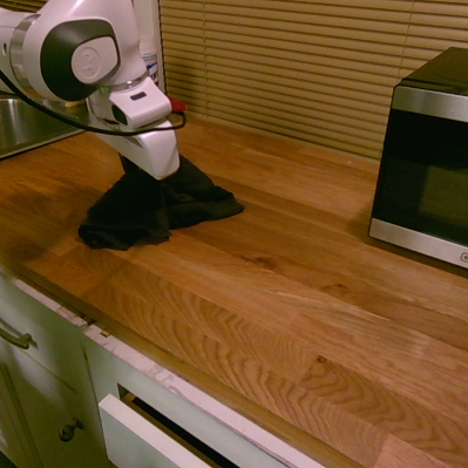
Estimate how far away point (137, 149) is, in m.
0.64
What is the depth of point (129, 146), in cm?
65.9
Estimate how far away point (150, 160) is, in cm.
61.3
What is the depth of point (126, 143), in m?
0.67
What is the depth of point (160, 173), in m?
0.62
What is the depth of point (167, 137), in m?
0.61
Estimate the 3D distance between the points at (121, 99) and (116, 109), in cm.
1.5
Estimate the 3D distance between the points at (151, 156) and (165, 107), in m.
0.07
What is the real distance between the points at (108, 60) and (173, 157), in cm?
15.0
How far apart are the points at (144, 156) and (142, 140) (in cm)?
3.9
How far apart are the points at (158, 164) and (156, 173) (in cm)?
1.4
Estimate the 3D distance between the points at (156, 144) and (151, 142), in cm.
0.7
